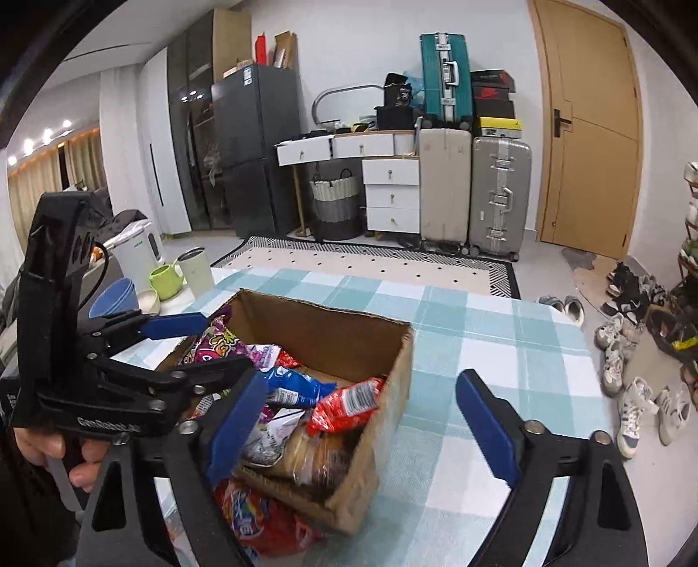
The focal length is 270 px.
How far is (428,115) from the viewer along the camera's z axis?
1.351m

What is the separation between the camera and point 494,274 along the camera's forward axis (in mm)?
1503

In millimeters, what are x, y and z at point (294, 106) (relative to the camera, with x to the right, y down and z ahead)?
(-611, -1783, 1904)

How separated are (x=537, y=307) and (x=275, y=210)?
2159 mm

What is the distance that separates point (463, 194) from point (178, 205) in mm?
3070

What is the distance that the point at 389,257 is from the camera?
1.789m

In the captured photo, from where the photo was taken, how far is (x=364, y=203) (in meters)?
2.031

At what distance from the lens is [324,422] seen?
0.671 ft

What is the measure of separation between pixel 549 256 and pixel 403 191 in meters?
1.215

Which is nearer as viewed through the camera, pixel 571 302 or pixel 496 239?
pixel 571 302

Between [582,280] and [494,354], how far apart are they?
5.453ft

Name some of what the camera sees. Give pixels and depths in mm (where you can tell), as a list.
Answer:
- open cardboard box (331, 327): 263 mm
- checked tablecloth (480, 349): 346 mm
- blue packet (296, 387): 218 mm
- red packet (349, 403): 204 mm
- blue bowl (116, 297)
- green mug (165, 281): 688 mm

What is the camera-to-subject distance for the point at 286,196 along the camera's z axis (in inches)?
84.80

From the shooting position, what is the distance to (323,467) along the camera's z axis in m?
0.187

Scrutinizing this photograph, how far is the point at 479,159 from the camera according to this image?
52.15 inches

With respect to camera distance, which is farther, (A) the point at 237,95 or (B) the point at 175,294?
(A) the point at 237,95

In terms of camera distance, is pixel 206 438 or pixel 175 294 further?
pixel 175 294

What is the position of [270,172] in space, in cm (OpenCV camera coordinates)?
(-75.0, -107.6, 193.0)
